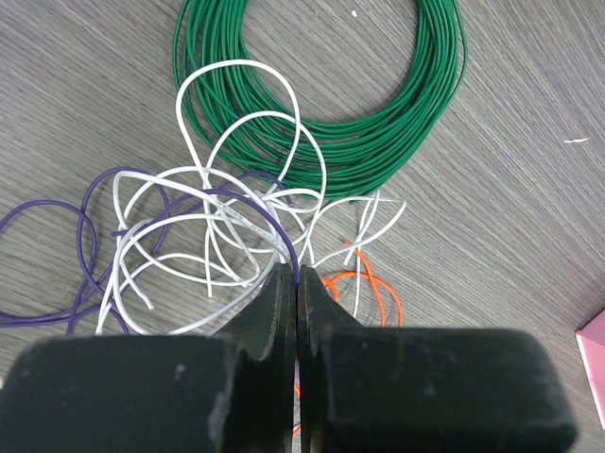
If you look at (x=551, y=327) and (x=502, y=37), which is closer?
(x=502, y=37)

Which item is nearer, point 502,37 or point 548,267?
point 502,37

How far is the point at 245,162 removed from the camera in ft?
0.560

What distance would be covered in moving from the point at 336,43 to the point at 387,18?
32 millimetres

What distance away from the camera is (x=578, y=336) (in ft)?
1.030

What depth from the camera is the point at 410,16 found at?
0.191 m

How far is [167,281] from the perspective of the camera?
0.592ft

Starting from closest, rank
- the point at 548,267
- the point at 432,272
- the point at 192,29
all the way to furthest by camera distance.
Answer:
the point at 192,29
the point at 432,272
the point at 548,267

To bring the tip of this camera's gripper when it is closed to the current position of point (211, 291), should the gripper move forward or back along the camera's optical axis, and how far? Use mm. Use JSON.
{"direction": "forward", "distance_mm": 38}

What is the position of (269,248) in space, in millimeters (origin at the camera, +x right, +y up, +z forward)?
(-17, -10, 193)

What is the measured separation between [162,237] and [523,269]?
0.818 ft

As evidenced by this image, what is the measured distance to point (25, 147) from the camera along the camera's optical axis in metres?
0.146

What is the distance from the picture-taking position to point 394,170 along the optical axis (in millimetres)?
204

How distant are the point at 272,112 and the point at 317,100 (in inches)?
1.12

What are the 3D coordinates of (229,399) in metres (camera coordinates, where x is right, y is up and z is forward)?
(-0.006, -0.015, 0.032)

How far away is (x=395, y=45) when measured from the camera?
192 mm

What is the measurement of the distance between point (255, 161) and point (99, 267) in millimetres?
86

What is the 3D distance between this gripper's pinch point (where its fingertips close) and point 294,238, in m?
0.051

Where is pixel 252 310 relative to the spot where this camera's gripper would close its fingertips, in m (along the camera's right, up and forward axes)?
(-0.010, -0.003, -0.054)

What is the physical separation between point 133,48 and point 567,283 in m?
0.337

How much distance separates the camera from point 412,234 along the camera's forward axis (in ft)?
0.743

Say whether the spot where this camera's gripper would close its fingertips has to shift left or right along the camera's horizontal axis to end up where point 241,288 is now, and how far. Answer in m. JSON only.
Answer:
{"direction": "left", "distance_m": 0.029}

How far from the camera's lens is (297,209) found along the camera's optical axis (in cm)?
19.1

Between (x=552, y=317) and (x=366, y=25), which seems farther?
(x=552, y=317)

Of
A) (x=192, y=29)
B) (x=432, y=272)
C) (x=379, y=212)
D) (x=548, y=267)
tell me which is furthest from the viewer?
(x=548, y=267)

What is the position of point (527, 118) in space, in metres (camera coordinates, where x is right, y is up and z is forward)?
(0.145, 0.071, 0.237)

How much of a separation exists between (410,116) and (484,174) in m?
0.075
